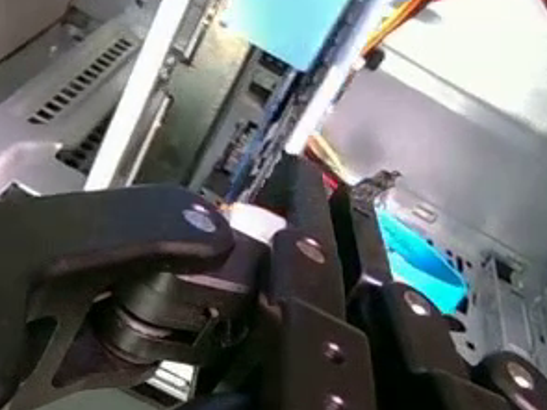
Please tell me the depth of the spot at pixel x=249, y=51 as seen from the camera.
16.3 cm
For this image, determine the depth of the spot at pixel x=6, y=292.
8.0 cm
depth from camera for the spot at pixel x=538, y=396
11.4 cm
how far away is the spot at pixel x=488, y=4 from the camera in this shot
30.0 cm
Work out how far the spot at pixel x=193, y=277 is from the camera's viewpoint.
10.7 cm
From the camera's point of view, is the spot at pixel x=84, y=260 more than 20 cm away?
no
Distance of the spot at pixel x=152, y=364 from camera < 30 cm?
yes
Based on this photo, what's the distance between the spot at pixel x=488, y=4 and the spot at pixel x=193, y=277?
23.4 cm
